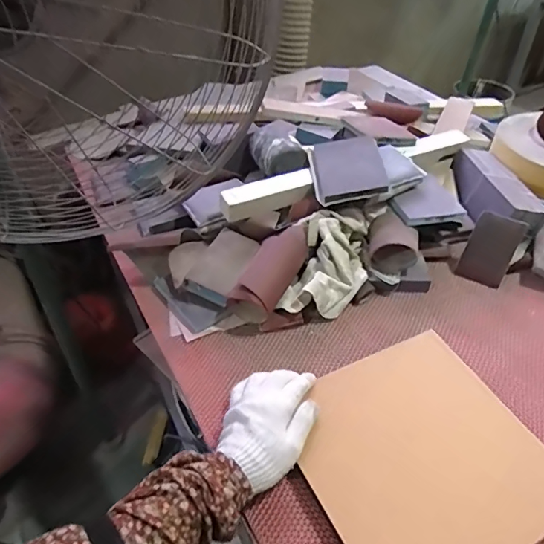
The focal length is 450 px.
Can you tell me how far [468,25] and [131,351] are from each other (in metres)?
2.019

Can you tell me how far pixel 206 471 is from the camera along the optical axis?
41.9 centimetres

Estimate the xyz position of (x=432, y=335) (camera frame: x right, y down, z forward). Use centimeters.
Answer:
(21.5, 8.5, 60.4)

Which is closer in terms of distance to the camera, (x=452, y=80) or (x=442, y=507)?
(x=442, y=507)

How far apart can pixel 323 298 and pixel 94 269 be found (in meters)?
1.058

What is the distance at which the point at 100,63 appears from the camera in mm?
1206

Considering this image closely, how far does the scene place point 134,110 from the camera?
1.008 m

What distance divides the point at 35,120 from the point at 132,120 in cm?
41.7

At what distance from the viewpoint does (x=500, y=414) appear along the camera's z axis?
1.736 ft

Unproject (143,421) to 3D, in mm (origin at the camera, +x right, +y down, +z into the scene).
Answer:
(-335, 390, 1182)

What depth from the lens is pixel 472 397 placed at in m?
0.547

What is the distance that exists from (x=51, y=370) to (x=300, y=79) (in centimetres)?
96.5

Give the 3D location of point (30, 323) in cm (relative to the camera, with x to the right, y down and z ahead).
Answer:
(-66.5, 14.2, 124.6)

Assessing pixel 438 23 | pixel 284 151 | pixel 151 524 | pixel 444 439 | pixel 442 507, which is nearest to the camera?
pixel 151 524

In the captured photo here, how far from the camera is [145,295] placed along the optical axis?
2.291 ft

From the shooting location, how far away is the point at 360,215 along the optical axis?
71.1cm

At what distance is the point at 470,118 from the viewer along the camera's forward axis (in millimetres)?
971

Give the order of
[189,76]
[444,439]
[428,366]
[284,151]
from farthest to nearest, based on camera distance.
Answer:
[189,76]
[284,151]
[428,366]
[444,439]

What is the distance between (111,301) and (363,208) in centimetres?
90.5

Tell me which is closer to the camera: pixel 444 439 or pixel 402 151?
pixel 444 439

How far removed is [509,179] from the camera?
0.766 m

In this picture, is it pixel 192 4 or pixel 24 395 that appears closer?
pixel 24 395

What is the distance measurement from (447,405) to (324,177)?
1.195 ft
